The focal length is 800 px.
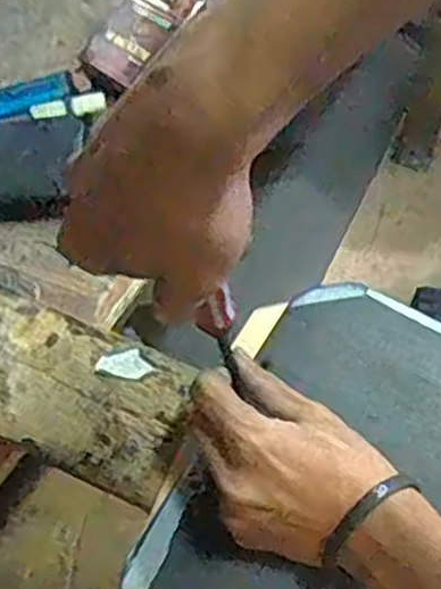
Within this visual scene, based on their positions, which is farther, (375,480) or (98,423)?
(98,423)

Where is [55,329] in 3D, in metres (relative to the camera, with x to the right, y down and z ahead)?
(-0.106, 0.024, 0.526)

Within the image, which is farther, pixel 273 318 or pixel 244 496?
pixel 273 318

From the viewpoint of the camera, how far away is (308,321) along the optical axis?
50.4cm

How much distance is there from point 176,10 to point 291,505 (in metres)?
0.432

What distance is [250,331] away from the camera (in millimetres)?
497

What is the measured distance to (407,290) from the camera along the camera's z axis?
5.264 ft

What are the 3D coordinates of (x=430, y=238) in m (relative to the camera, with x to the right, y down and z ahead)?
(0.418, -0.110, 1.587)

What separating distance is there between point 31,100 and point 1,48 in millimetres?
76

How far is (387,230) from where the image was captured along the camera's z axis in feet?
5.156

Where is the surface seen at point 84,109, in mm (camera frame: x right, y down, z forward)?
(-104, -140, 654)

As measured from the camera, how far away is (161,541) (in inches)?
17.26

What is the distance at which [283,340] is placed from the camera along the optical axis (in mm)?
496

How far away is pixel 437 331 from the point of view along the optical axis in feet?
1.622

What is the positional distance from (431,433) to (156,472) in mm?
167

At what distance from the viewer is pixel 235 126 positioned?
0.260 meters

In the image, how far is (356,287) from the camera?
20.12 inches

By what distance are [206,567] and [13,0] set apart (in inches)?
20.44

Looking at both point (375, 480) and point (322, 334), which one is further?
point (322, 334)

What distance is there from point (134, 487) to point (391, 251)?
3.888ft

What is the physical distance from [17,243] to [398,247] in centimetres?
109.1
